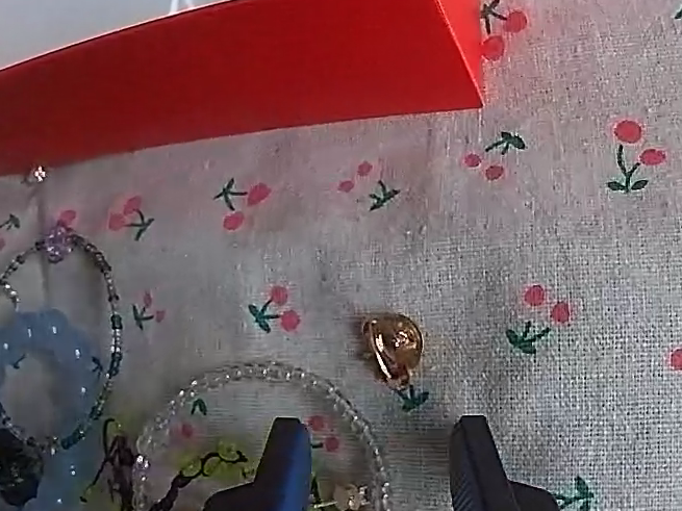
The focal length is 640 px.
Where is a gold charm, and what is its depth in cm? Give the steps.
Position in the image: (393, 341)
Edge pixels: (383, 314), (410, 378)
Span in the image = √((410 − 383)² + (378 − 314)²) = 69 px
Real span ≈ 1.5 cm
Depth = focal length × real span / span in the image = 640 × 1.5 / 69 = 13.9 cm
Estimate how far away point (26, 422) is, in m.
0.165
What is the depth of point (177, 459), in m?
0.148
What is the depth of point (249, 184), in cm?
15.2
